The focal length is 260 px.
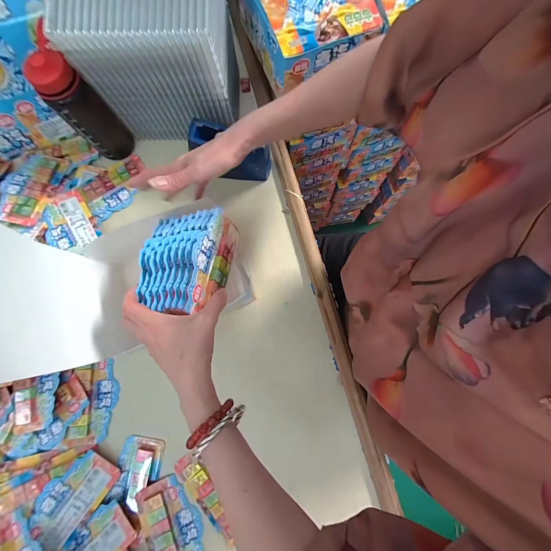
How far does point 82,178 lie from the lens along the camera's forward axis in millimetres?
483

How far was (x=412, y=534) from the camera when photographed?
0.226 m

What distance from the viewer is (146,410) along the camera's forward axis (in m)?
0.489

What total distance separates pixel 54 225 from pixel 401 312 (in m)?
0.554

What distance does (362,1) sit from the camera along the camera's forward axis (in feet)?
1.201

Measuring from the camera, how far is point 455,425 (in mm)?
195

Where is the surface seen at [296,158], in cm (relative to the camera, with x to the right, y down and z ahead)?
(4.5, -25.6, 57.4)

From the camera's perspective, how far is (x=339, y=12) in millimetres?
363

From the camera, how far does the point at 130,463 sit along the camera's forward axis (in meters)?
0.418

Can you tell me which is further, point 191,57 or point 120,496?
point 120,496

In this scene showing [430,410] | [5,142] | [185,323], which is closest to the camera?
[430,410]

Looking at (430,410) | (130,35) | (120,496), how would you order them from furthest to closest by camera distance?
(120,496) > (130,35) > (430,410)

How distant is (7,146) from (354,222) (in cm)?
104.4

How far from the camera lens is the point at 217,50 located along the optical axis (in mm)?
457

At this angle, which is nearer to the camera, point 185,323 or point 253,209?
point 185,323

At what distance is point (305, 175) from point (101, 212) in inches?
18.56

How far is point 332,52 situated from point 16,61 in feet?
1.589

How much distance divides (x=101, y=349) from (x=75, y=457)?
21.4 centimetres

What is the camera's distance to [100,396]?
42.9 centimetres

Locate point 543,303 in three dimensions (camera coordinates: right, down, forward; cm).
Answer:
(14.9, 1.6, 14.6)

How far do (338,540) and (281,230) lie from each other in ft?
1.302

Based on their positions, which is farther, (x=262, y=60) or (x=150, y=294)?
(x=262, y=60)

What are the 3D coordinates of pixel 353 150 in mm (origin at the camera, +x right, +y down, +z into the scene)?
(188, -299, 630)
